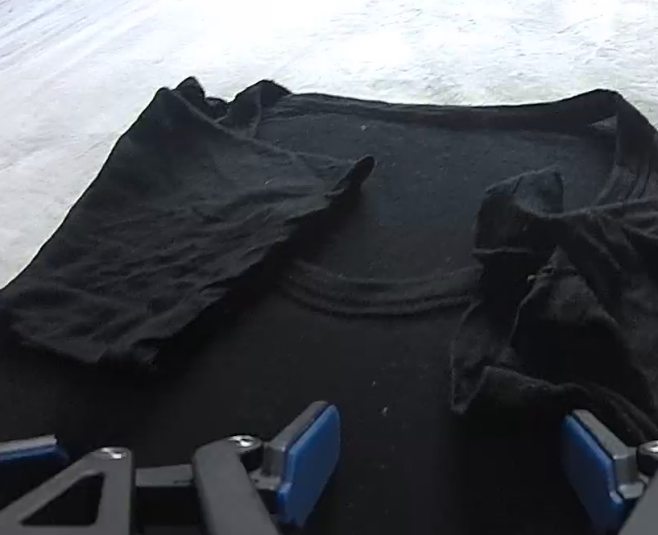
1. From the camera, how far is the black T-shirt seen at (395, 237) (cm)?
22.9
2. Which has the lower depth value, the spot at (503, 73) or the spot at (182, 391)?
spot at (182, 391)
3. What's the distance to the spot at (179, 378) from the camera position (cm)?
19.9
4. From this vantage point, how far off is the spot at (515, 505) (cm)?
14.0
